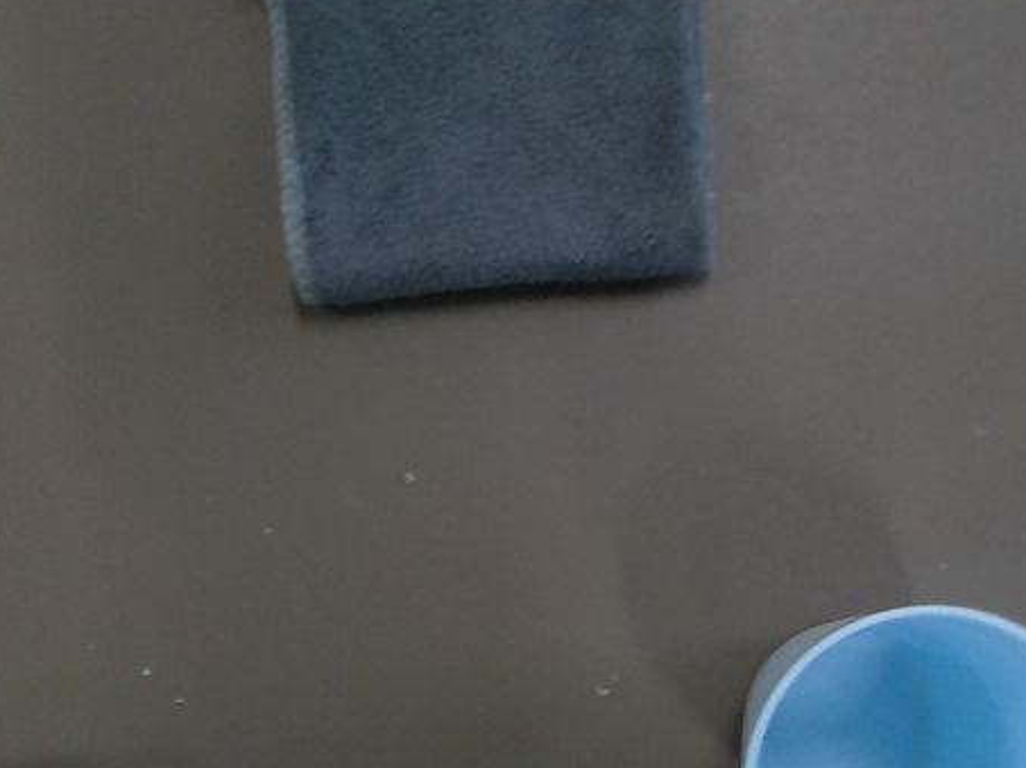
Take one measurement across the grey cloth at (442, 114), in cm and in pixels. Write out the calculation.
Physical span: about 12.4 cm
Endpoints: (276, 122), (702, 102)
Apparent span = sqrt((702 - 276)^2 + (122 - 102)^2) = 426 px
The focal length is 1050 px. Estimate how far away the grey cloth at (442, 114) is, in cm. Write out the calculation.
Distance from the camera = focal length * physical span / apparent span = 1050 * 12.4 / 426 = 30.6 cm
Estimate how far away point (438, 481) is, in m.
0.308
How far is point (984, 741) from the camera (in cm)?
26.7
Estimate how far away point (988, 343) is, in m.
0.302
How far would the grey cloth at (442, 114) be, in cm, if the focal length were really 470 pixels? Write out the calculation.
Distance from the camera = focal length * physical span / apparent span = 470 * 12.4 / 426 = 13.7 cm
